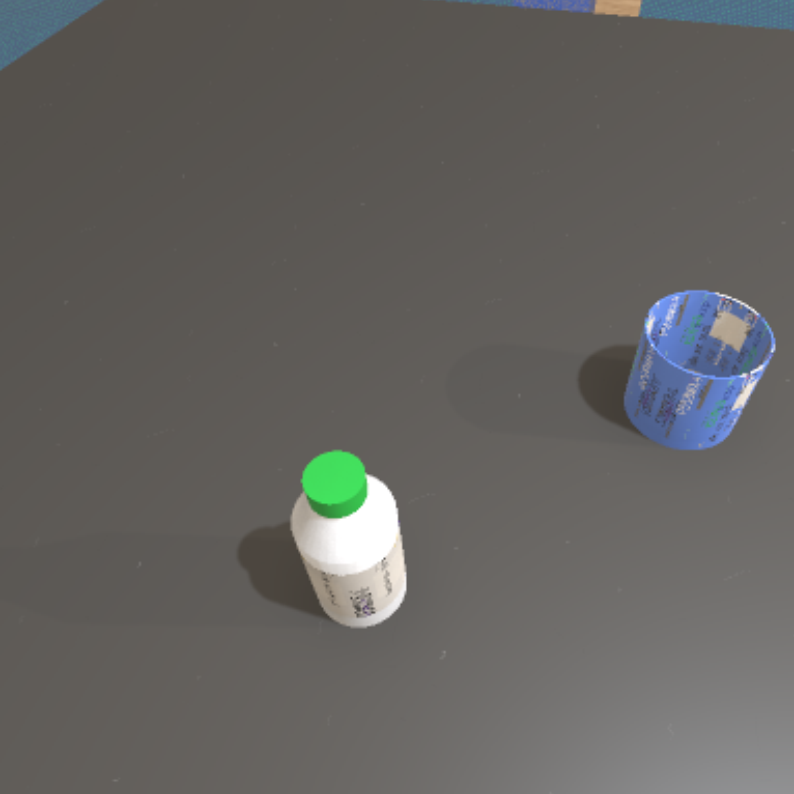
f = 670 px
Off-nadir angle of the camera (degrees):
40
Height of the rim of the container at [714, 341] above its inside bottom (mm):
73
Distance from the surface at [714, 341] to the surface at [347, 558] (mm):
310
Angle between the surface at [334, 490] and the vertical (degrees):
89
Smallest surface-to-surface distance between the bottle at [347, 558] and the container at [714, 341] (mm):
192
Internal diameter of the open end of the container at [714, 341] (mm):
76
